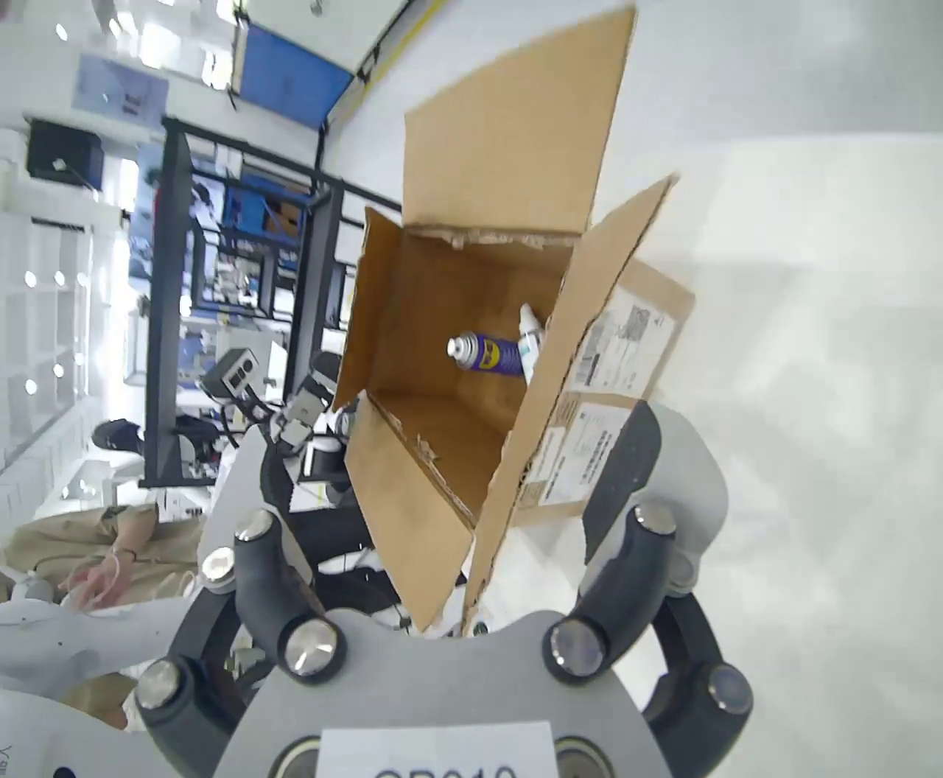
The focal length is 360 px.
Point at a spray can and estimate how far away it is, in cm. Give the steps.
Location: (473, 349)
Endpoints: (483, 371), (488, 336)
Span in pixels = √((488 − 483)² + (371 − 336)²) = 35 px
True span ≈ 4.2 cm
Distance from the camera = focal length × true span / span in pixels = 360 × 4.2 / 35 = 43.2 cm
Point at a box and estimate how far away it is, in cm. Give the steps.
Location: (453, 454)
Endpoints: (345, 351), (685, 290)
Span in pixels = √((685 − 345)² + (351 − 290)²) = 345 px
True span ≈ 36.6 cm
Distance from the camera = focal length × true span / span in pixels = 360 × 36.6 / 345 = 38.2 cm
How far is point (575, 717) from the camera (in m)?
0.052
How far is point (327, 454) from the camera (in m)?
1.610
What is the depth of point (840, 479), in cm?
22.5
